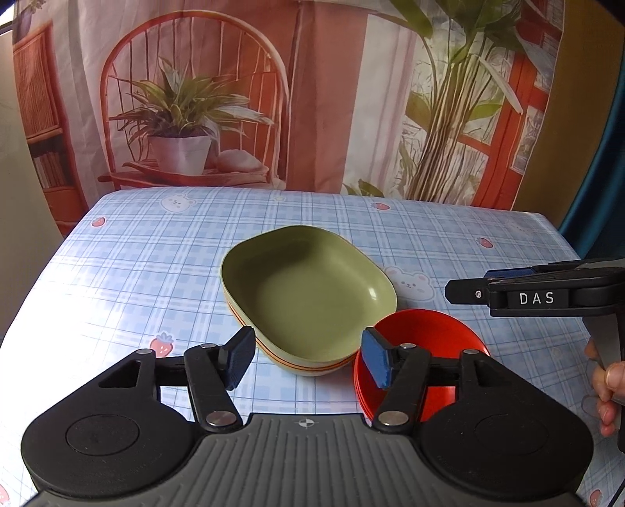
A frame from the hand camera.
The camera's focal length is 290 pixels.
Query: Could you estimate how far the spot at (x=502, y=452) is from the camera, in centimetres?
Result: 3.9 cm.
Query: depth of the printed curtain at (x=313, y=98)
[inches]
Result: 17.2 in.
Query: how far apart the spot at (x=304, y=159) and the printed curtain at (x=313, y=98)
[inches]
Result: 4.8 in.
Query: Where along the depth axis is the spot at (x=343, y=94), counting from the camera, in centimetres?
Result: 43.2 cm.
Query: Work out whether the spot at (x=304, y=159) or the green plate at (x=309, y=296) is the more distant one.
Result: The spot at (x=304, y=159).
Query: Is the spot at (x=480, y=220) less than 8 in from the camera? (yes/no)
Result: No.
